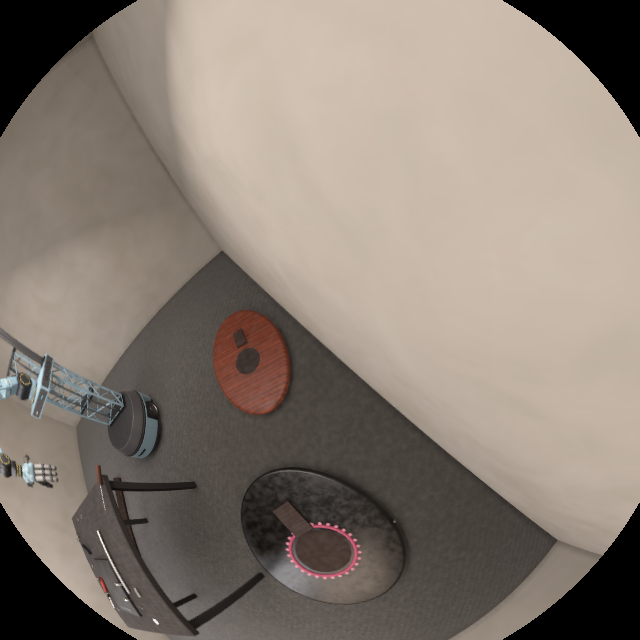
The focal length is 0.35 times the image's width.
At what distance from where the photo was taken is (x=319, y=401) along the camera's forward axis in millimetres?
1279

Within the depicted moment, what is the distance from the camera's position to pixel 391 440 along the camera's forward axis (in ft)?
3.482

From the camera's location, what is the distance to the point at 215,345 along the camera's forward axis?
64.03 inches

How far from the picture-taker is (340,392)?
127.8 centimetres

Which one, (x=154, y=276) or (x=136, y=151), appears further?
(x=154, y=276)

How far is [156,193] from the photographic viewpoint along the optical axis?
1480mm

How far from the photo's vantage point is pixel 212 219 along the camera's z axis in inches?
52.96

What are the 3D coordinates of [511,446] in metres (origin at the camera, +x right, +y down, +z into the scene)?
(0.480, 0.317, 0.342)

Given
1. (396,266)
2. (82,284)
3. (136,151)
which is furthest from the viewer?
(82,284)

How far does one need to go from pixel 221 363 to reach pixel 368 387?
106.2cm

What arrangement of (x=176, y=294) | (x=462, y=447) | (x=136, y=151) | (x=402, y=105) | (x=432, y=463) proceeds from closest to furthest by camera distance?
(x=402, y=105)
(x=462, y=447)
(x=432, y=463)
(x=136, y=151)
(x=176, y=294)

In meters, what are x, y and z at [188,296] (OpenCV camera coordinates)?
(-1.443, -0.258, 2.134)

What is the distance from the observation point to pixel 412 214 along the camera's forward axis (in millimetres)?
217

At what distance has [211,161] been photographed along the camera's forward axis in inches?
20.88

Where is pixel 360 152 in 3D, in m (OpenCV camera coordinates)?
(0.046, -0.188, 0.197)

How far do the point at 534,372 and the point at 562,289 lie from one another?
0.146 meters

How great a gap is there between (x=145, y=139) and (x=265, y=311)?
2.037 m

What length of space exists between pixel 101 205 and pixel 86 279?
0.766m

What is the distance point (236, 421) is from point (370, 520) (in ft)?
3.424

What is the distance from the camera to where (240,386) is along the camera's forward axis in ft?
4.579

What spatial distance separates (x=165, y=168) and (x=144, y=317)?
1690mm

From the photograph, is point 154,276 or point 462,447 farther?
point 154,276

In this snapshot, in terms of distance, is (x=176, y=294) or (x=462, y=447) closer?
(x=462, y=447)
